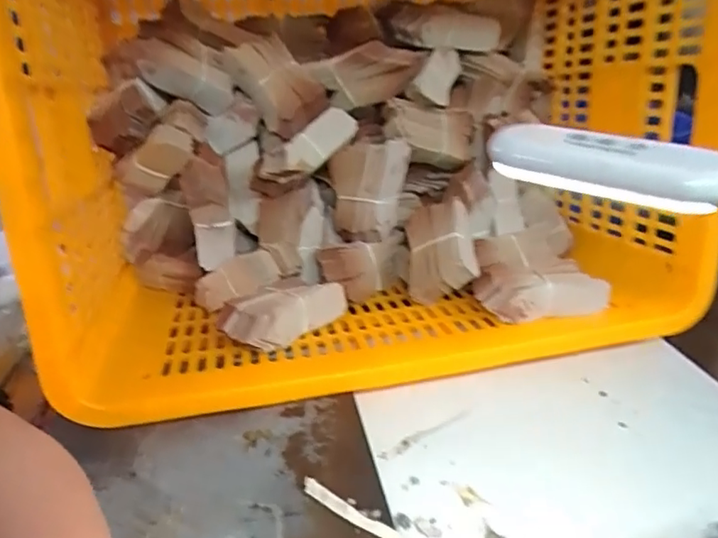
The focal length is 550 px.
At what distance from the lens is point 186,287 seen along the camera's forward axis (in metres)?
0.686

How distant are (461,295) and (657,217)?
0.230 metres

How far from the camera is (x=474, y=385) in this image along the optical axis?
556 mm

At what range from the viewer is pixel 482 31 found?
25.68 inches

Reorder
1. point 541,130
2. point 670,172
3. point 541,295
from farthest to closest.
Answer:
point 541,295 > point 541,130 > point 670,172

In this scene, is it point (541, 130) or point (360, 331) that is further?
point (360, 331)

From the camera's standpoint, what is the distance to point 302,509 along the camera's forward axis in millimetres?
409

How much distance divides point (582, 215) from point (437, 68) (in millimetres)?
271

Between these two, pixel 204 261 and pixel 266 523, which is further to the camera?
pixel 204 261

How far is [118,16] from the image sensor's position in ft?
2.278

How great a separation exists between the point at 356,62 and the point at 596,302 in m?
0.374

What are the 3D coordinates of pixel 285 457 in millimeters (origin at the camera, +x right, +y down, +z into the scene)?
(-59, 152, 450)

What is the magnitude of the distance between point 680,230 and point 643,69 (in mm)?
190

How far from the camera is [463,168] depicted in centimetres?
68.4

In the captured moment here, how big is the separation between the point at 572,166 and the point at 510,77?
1.914 feet

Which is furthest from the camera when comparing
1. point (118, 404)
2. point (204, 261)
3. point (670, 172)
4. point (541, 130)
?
point (204, 261)

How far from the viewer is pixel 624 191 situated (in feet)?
0.515

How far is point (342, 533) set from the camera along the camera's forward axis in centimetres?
39.5

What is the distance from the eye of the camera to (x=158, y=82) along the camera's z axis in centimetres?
60.4

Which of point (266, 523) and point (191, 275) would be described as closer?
point (266, 523)

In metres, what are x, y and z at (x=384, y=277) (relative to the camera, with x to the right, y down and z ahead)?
(0.032, 0.010, 0.695)

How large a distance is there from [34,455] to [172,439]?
0.614 ft

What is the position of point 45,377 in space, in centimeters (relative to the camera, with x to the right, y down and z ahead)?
(-24.1, 8.3, 43.4)
